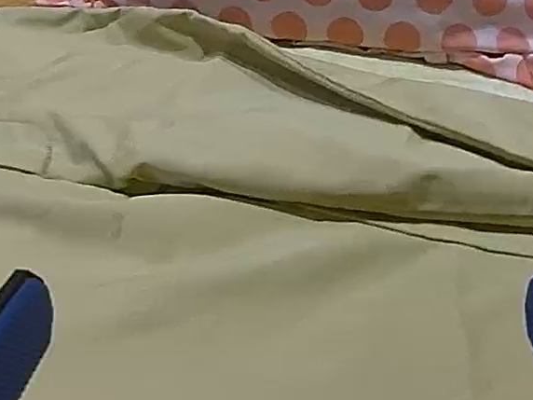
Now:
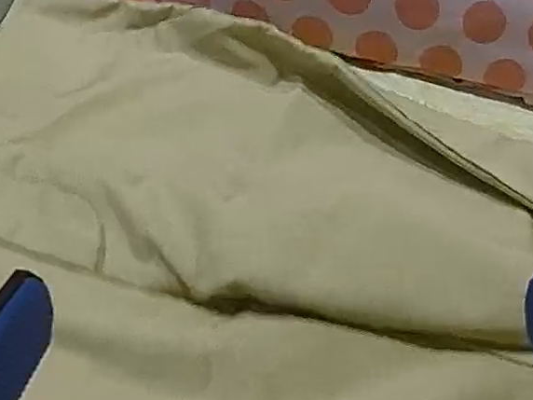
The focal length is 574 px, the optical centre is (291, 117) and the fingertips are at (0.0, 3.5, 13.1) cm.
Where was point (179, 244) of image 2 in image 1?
[105, 146]
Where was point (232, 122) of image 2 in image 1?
[162, 81]
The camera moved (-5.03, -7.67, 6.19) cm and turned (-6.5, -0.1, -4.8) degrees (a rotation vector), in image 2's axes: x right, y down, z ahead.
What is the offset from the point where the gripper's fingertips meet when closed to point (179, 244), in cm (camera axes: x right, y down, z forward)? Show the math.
Same point in image 1: (105, 146)
Lens distortion: small
Without the rotation = (105, 146) rotated by (6.5, 0.1, 4.8) degrees = (107, 65)
Parallax in y = 65 − 244 = -179 px
Pixels from centre = 65 − 117 = -52 px
Depth = (focal length × move down − pixels from centre × move ahead) ÷ parallax = (574 × (-7.67) − (-52) × 6.19) ÷ (-179) = (-4402.58 − (-321.88)) ÷ (-179) = -4080.7 ÷ (-179) = 22.8 cm
Right of the camera ≈ -4.6 cm
Down from the camera ≈ 5.2 cm
Offset = (right, down, depth) − fingertips = (-4.6, 5.2, 22.8) − (0.0, 3.5, 13.1) = (-4.6, 1.7, 9.7) cm
Would the fingertips close on that exact spot? no
